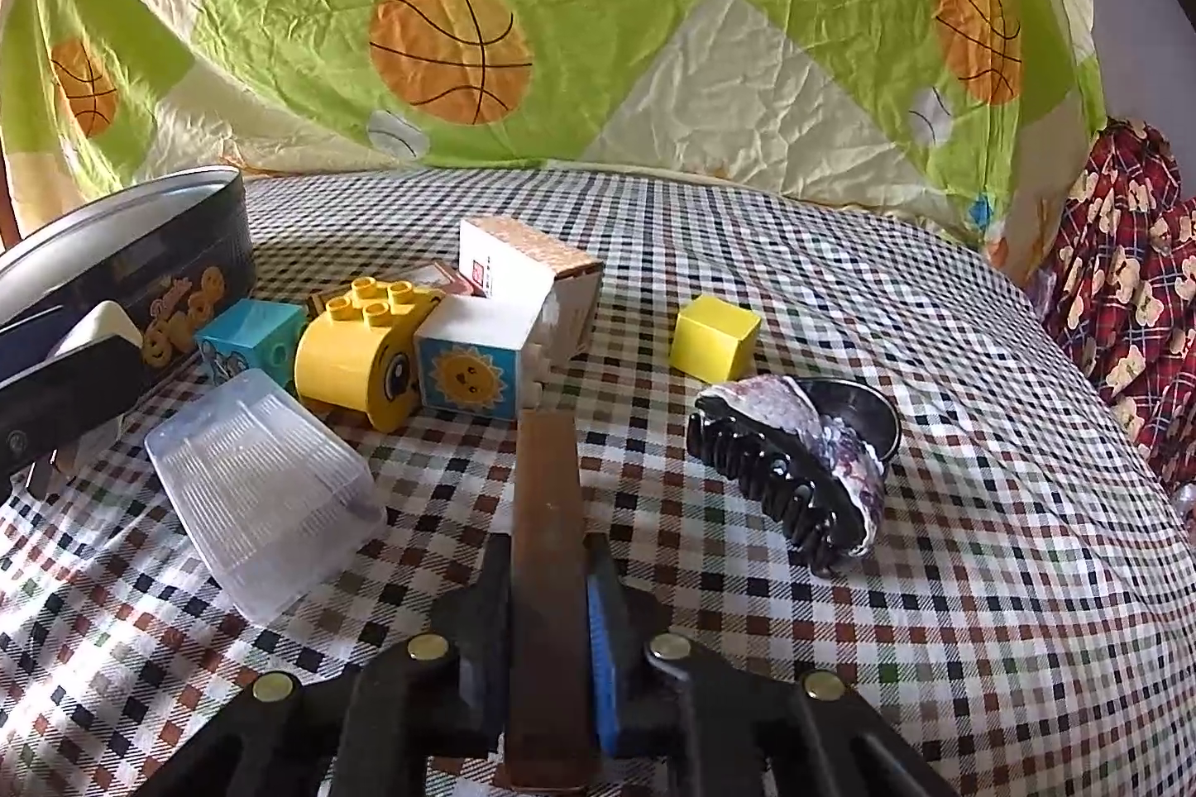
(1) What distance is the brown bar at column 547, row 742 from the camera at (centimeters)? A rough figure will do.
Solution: 8 cm.
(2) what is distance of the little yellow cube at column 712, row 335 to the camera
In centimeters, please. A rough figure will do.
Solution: 19 cm.
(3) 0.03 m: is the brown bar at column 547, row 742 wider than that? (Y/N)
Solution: N.
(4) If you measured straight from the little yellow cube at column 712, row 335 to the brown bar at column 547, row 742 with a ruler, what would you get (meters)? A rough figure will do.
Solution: 0.16 m.
